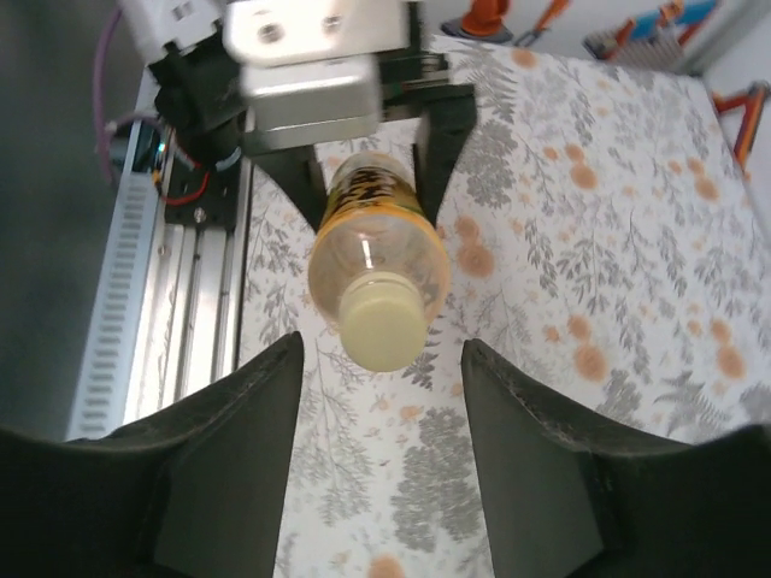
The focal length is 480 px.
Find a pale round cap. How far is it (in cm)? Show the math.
Position in the image: (383, 328)
Edge pixels: (383, 272), (383, 371)
Size in pixels = 371 − 272 = 99 px
Physical size ≈ 3.5 cm
Depth = focal length × physical size / size in pixels = 480 × 3.5 / 99 = 17.0 cm
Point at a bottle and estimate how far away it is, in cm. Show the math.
Position in the image: (378, 267)
Edge pixels: (310, 293), (436, 234)
Size in pixels = √((436 − 310)² + (293 − 234)²) = 139 px
Physical size ≈ 5.8 cm
Depth = focal length × physical size / size in pixels = 480 × 5.8 / 139 = 20.0 cm
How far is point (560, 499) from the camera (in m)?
0.07
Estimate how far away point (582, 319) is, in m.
0.55
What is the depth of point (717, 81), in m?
0.80
